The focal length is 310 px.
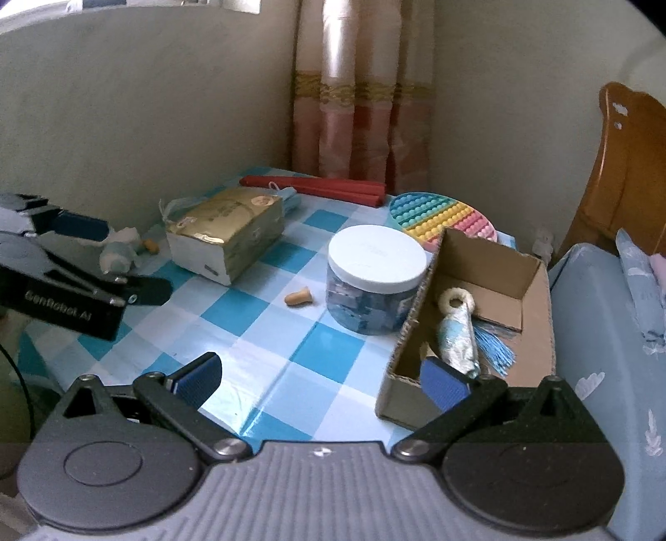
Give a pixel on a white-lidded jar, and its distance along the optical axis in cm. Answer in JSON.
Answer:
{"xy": [374, 279], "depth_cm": 26.0}

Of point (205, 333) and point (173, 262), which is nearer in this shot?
point (205, 333)

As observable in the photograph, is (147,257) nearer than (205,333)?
No

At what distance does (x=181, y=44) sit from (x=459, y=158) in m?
0.99

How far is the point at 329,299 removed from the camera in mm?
312

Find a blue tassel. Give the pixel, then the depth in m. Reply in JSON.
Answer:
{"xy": [495, 345], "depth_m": 0.282}

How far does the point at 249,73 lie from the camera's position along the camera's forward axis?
492mm

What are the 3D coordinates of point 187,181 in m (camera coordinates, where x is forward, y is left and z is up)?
(0.479, 0.237, 0.180)

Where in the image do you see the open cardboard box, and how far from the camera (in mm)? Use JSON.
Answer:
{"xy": [524, 270], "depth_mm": 313}

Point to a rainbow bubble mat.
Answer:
[441,220]

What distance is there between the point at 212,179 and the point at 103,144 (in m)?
0.25

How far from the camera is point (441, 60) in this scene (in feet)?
2.67

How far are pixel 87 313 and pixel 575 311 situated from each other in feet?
3.23

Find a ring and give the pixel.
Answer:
[445,301]

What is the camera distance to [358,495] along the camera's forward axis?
4.4 centimetres

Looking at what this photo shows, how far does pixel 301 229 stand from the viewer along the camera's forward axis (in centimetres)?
44.3

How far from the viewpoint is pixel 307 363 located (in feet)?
0.89

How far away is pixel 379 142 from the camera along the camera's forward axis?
2.184 feet

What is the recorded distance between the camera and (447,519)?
0.04m

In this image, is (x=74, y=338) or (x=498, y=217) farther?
(x=498, y=217)

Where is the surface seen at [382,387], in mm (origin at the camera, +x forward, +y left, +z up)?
(206, -40, -71)

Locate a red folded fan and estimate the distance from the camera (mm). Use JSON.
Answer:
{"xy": [316, 184], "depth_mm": 530}

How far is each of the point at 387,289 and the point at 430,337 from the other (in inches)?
2.98
